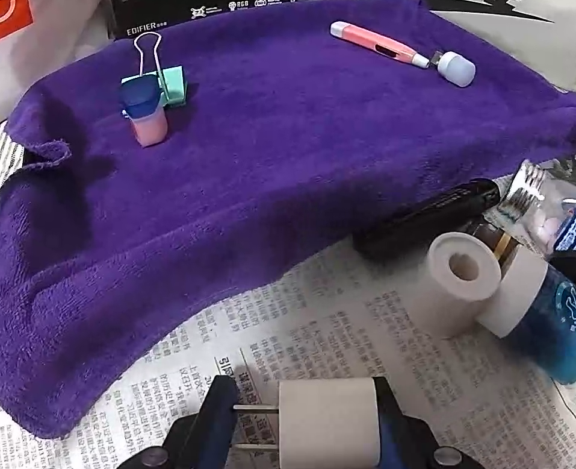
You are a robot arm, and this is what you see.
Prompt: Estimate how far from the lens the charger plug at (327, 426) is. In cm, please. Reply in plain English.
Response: I'd estimate 8.9cm.

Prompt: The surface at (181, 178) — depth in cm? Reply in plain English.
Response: Estimated at 18.1cm.

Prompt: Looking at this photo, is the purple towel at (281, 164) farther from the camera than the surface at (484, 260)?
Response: yes

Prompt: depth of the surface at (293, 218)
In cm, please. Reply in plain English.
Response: Close to 13.1cm.

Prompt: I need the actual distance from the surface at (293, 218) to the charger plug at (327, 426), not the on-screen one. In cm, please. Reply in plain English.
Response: 7.1cm

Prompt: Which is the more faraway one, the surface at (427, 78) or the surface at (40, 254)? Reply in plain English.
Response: Farther: the surface at (427, 78)

